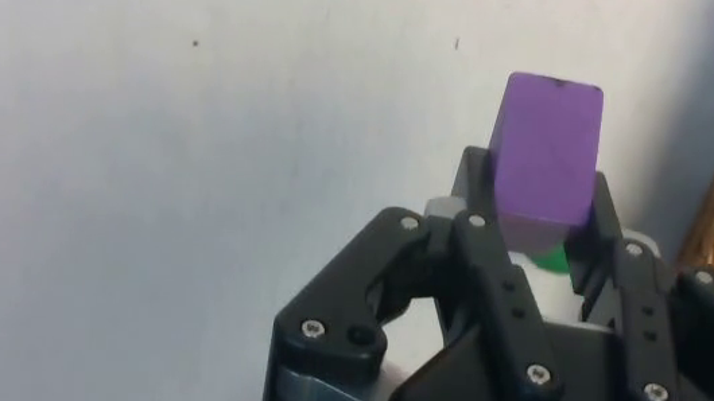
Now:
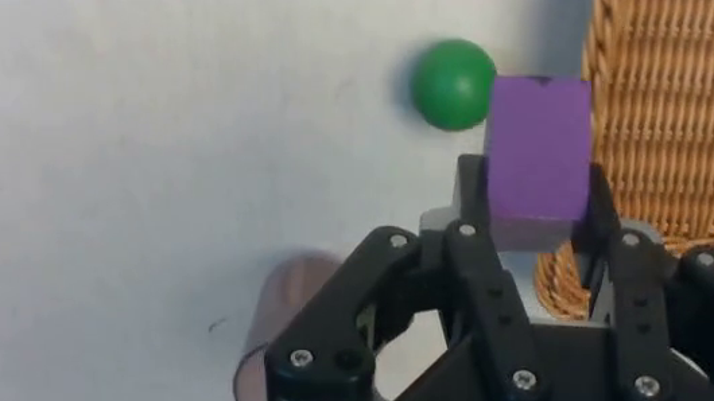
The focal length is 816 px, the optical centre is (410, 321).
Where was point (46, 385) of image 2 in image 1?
out of view
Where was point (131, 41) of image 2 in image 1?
[231, 140]
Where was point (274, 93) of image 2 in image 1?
[369, 207]
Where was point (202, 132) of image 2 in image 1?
[286, 235]
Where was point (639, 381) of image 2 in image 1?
moved
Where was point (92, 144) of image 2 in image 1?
[165, 234]
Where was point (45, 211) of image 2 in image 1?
[96, 294]
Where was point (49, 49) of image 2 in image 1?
[139, 136]
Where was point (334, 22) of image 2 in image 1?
[447, 148]
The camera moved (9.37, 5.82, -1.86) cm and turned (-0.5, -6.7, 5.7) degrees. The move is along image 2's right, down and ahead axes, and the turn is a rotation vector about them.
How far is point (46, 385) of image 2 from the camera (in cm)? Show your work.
Match in image 1: out of view, so can't triangulate
Estimated depth ≈ 54.4 cm
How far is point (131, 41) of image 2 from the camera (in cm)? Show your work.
Match in image 1: (231, 140)
Lens distortion: small
Corrected for the turn = (231, 140) rotated by (0.5, 6.7, -5.7) degrees = (312, 150)
Parallax in x = 312 − 131 = 181 px
Pixels from centre = 312 − 410 = -98 px
Depth = (focal length × move right − pixels from centre × move ahead) ÷ parallax = (816 × 9.37 − (-98) × (-1.86)) ÷ 181 = (7645.92 − 182.28) ÷ 181 = 7463.64 ÷ 181 = 41.2 cm
